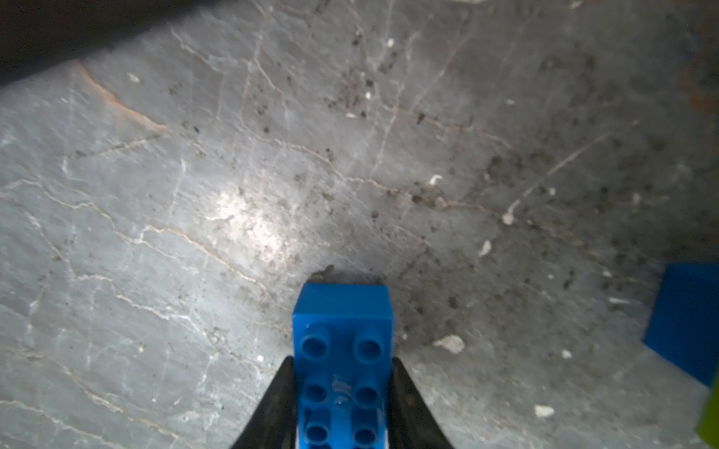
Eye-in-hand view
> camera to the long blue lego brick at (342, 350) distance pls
Roughly 8.0 cm.
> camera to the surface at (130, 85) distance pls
Roughly 7.9 cm.
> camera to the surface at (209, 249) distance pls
Roughly 9.3 cm.
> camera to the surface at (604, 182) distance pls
Roughly 8.1 cm.
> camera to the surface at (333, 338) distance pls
Roughly 7.9 cm.
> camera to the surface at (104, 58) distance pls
Roughly 7.8 cm.
